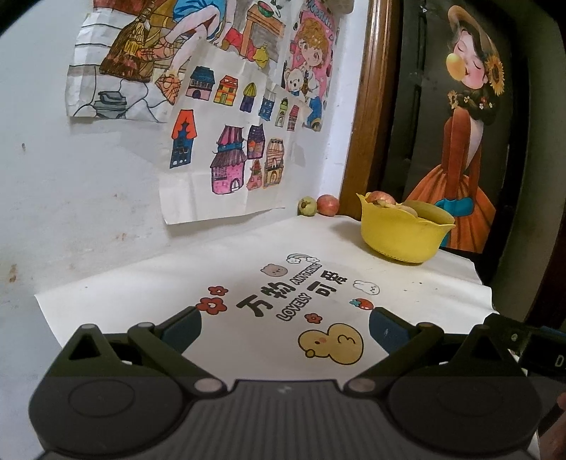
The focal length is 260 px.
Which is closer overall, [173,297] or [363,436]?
[363,436]

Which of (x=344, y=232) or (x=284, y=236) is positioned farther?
(x=344, y=232)

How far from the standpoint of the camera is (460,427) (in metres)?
0.04

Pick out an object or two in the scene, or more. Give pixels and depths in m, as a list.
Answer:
- printed white sheet (407,294): 0.357 m

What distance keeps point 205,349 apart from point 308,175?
1.964 ft

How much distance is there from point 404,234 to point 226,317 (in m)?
0.34

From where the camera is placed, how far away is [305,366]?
0.20m

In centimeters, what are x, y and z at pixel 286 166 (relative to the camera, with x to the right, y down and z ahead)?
(0.2, -17.8, 57.2)

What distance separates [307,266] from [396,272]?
0.17m

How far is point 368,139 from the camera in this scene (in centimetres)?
71.6

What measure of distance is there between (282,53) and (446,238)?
3.362 ft

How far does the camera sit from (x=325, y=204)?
737 millimetres

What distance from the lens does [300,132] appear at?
0.59m

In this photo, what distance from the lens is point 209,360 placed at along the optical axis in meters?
0.18

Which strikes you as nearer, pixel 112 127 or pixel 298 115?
pixel 112 127

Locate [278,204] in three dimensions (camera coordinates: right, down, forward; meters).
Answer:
(-0.015, -0.093, 0.590)

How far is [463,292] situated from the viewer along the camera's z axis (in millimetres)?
388

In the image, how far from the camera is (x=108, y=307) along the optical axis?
0.21 metres
